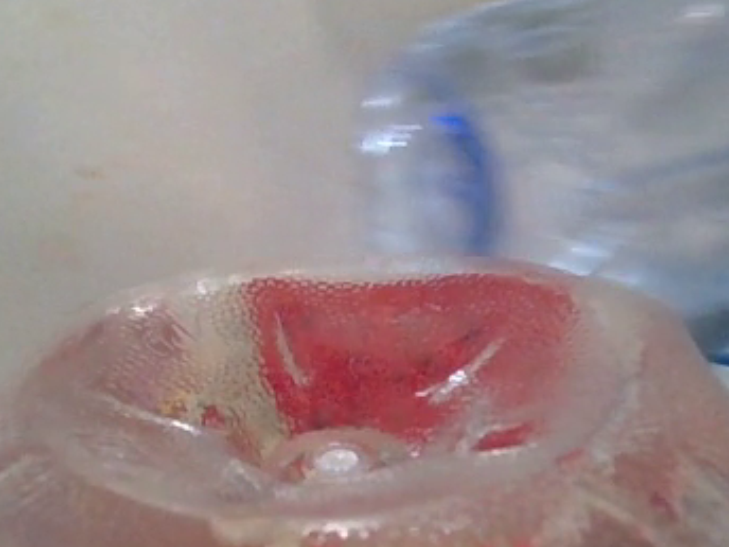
* **the surface at x=617, y=217 depth from viewpoint (cm):** 11
* **the surface at x=310, y=47 depth from viewpoint (cm):** 14
* **the surface at x=242, y=71 depth from viewpoint (cm):** 13
* **the surface at x=681, y=3 depth from viewpoint (cm):** 12
